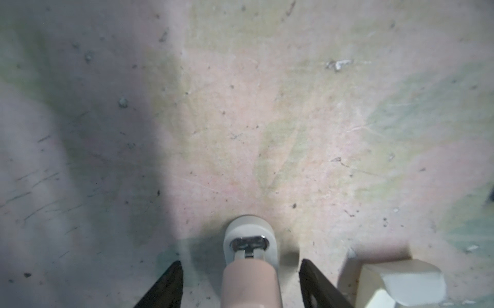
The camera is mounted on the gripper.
> depth of the stapler seen at (251,282)
Answer in cm.
That's 7.0 centimetres.
> distance left right from fingers to the stapler seen at (251,282) (cm)?
Best guess: 0.5 centimetres right.
